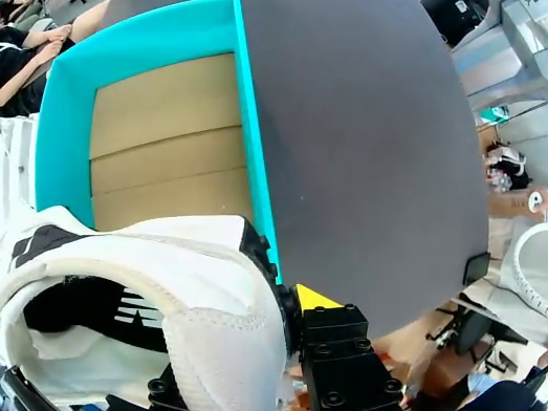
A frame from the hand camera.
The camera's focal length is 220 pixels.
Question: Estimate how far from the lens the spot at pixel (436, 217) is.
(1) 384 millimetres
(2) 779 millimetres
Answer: 1

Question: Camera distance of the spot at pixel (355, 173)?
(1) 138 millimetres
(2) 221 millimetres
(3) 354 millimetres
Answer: 3

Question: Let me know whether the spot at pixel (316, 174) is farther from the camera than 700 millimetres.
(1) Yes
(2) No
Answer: 2

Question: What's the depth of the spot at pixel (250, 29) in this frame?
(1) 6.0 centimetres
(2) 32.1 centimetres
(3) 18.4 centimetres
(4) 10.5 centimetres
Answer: 2

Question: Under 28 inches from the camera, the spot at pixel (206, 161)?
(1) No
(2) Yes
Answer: 2

